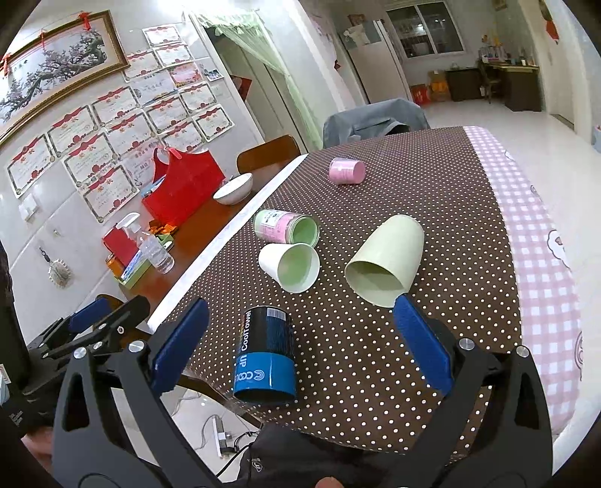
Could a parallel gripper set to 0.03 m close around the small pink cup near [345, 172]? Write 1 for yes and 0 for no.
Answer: 0
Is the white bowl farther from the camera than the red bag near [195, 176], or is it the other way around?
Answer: the red bag
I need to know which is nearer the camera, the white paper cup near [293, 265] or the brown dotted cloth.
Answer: the brown dotted cloth
